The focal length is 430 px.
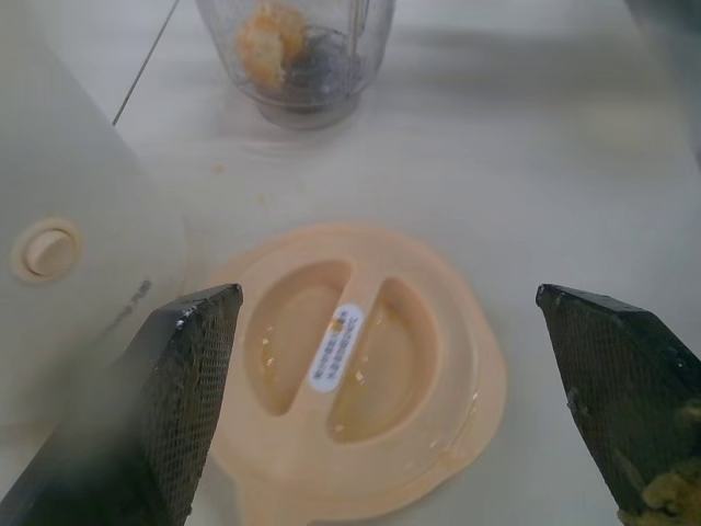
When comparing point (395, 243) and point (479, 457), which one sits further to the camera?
point (395, 243)

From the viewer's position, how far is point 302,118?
0.275 meters

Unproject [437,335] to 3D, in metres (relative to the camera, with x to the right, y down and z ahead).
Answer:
(0.036, 0.031, 0.178)

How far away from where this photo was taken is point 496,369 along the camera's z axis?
178 millimetres

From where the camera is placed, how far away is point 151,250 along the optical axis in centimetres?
18.0

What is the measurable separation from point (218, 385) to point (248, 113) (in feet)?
0.806

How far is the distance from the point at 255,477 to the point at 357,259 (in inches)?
3.89

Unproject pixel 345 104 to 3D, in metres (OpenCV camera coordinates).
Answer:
(-0.003, -0.103, 0.281)

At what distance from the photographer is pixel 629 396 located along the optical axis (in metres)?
0.068

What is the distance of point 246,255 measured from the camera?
0.201m

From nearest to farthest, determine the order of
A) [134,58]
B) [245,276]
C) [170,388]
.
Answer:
[170,388] → [245,276] → [134,58]

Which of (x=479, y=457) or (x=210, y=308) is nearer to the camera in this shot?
(x=210, y=308)

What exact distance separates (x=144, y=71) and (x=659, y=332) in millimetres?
349

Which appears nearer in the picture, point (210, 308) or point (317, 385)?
point (210, 308)

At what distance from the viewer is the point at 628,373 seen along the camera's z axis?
68 mm

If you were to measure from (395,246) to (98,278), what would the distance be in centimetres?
12.6

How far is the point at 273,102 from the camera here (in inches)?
10.35

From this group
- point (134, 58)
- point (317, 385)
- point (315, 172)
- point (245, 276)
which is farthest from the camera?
point (134, 58)

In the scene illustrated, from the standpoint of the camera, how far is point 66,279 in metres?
0.143

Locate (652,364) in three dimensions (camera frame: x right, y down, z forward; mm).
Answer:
(45, 15, 63)

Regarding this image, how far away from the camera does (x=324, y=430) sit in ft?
0.487

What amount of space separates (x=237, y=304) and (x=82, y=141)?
0.300ft

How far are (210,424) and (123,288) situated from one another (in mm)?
107
